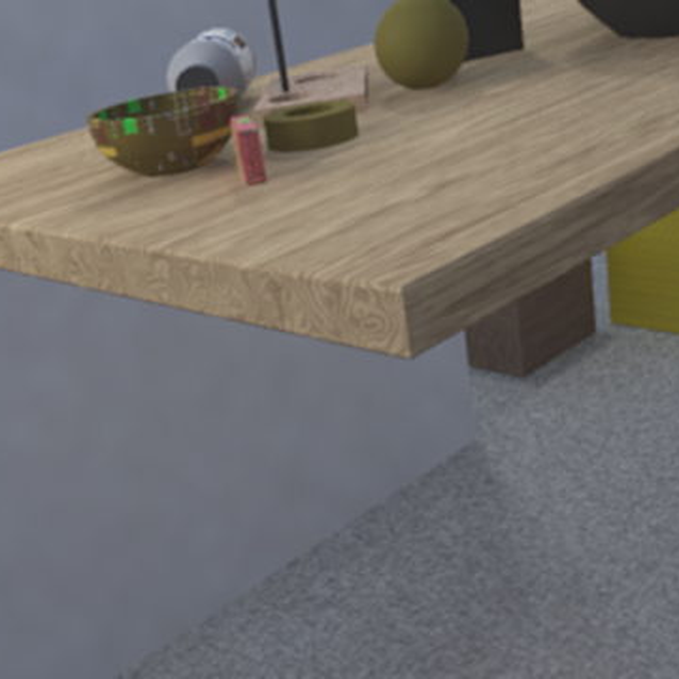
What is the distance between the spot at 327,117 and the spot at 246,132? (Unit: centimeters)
8.5

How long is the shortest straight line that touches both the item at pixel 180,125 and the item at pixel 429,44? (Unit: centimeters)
14.2

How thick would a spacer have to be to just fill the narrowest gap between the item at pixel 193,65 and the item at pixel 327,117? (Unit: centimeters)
10.4

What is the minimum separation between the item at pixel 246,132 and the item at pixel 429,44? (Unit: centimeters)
17.3

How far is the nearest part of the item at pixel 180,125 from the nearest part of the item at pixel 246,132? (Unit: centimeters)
0.6

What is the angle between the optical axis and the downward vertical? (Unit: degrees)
69

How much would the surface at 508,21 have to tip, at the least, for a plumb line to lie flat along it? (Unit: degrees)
0

